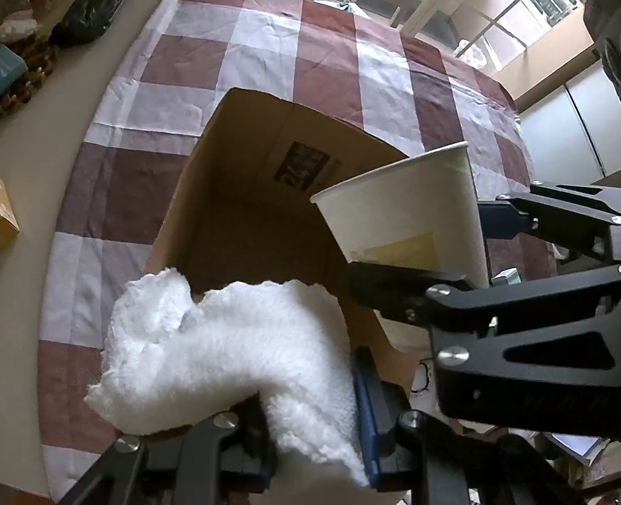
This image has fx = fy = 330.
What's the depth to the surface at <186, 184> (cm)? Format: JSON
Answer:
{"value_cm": 17.7}
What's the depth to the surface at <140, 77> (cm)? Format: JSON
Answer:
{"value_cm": 34.4}
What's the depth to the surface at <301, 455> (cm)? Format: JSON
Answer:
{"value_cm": 7.2}
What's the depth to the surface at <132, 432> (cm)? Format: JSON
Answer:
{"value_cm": 9.4}
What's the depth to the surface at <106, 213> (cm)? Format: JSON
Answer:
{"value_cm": 29.5}
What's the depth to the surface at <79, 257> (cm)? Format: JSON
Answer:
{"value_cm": 27.5}
